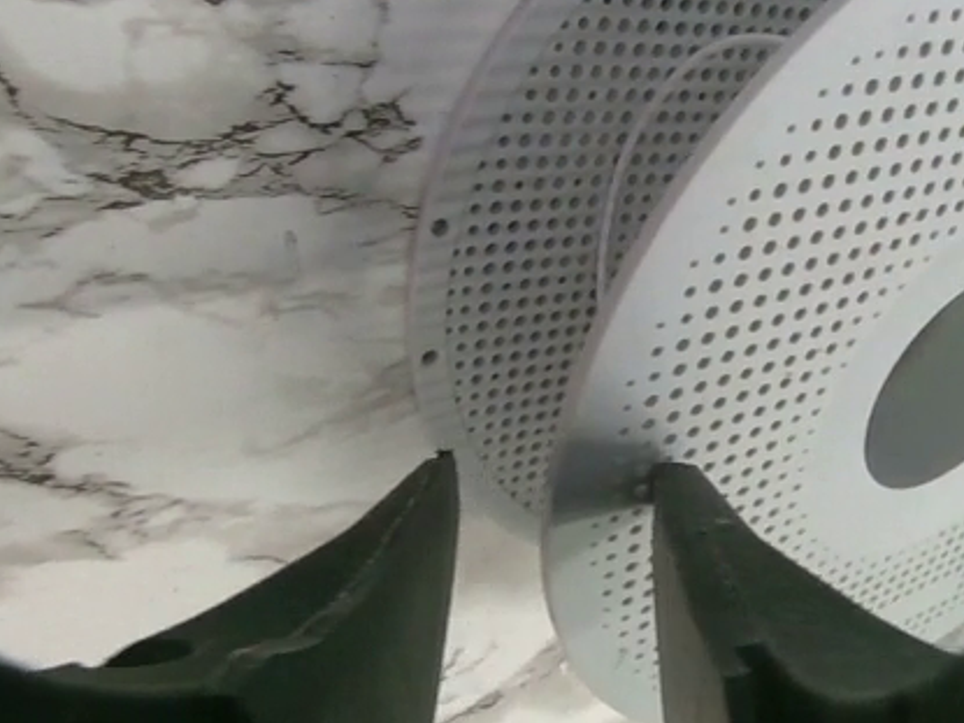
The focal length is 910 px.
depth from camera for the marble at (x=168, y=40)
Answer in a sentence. The camera's distance to the marble at (x=168, y=40) comes out to 14.1 cm.
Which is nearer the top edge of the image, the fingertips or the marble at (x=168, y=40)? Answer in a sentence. The marble at (x=168, y=40) is closer to the top edge than the fingertips.
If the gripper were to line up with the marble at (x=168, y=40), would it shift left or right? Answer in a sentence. To line up with the marble at (x=168, y=40), the gripper must shift left.
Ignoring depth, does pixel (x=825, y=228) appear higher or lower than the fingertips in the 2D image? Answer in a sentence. Pixel (x=825, y=228) is higher in the 2D image.
